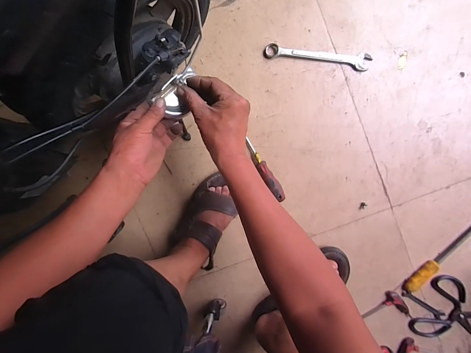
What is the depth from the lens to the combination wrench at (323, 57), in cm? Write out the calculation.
Edges: (263, 50), (368, 62)
Physical size across the view ≈ 24.4 cm
Apparent size = sqrt((368 - 263)^2 + (62 - 50)^2) = 106 px
Focal length ≈ 250 px
Depth = focal length * physical size / apparent size = 250 * 24.4 / 106 = 57.5 cm
